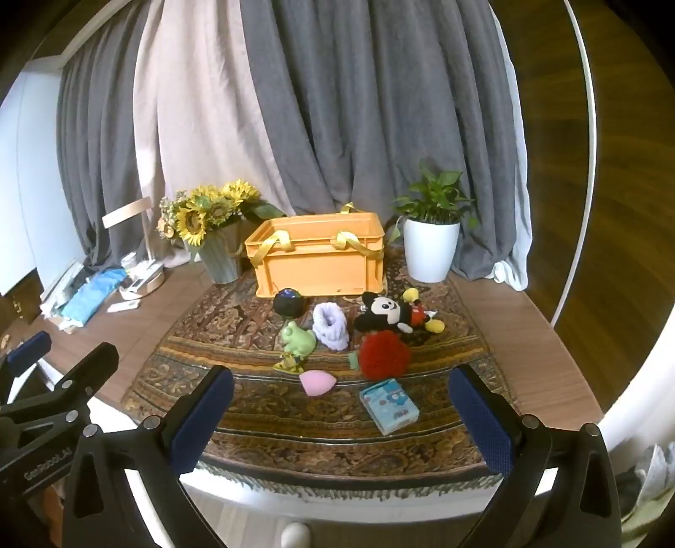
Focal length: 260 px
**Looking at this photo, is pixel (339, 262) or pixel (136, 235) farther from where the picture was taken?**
Pixel (136, 235).

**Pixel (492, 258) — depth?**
56.6 cm.

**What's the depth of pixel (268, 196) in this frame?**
71.1 cm.

